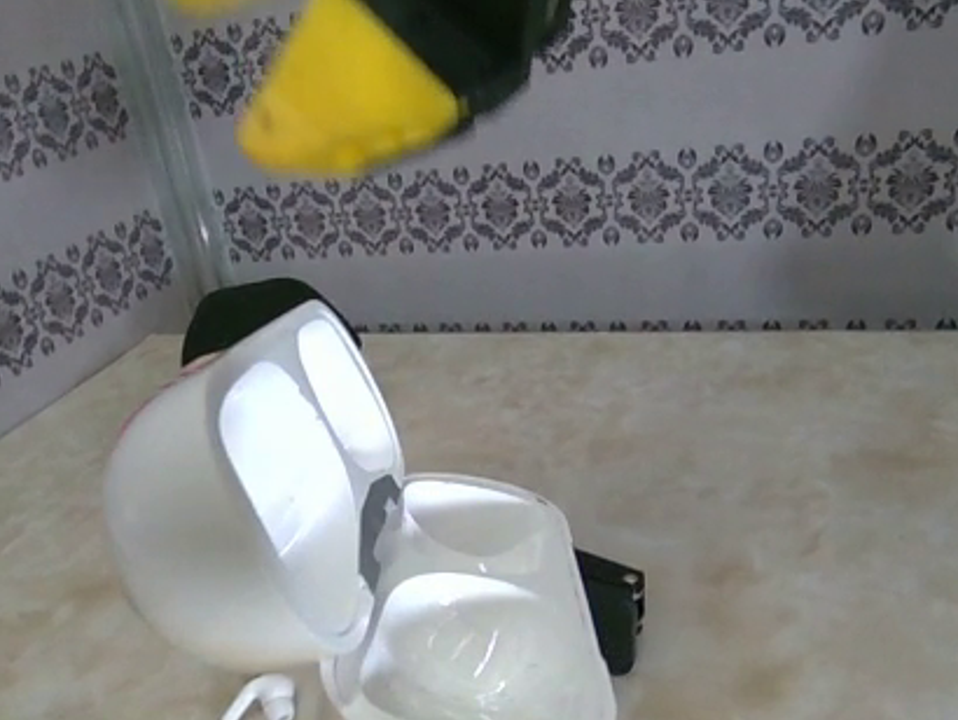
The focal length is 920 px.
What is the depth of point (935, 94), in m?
0.590
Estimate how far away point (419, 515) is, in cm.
8.8
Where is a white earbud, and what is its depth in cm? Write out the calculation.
Pixel: (269, 693)
Edge pixels: (232, 701), (295, 701)
Size in pixels = 295 − 232 = 63 px
Real size ≈ 2.6 cm
Distance = focal length × real size / size in pixels = 920 × 2.6 / 63 = 38.0 cm
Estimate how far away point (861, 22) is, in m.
0.586
